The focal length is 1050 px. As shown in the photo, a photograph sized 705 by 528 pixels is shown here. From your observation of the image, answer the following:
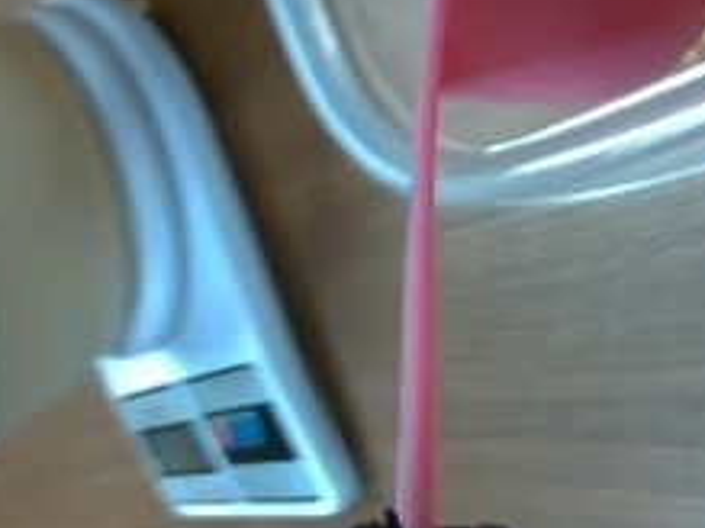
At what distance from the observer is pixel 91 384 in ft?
1.89

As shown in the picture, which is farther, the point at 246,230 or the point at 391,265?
the point at 246,230

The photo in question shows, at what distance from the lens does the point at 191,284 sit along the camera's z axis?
15.04 inches

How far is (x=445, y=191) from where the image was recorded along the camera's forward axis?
0.18 metres

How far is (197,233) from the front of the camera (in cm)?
36.8

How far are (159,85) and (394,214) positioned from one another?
0.11 m

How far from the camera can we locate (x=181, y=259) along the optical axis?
374mm

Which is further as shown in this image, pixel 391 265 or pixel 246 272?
pixel 246 272

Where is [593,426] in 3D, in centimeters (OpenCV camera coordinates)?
(6.4, 4.2, 27.2)

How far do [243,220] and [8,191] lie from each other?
0.08 m

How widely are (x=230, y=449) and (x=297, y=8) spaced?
0.832 feet

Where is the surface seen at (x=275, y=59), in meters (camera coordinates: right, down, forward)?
(-0.024, -0.067, 0.339)

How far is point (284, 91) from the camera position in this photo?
0.34 meters

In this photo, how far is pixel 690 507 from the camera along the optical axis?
0.25m

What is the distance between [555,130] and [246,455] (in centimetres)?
27.6

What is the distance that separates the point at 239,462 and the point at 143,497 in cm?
17.0

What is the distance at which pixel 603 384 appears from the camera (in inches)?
10.40

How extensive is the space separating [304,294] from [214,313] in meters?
0.03

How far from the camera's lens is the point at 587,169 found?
0.15 meters

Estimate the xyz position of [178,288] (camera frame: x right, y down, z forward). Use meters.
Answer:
(-0.061, 0.008, 0.380)
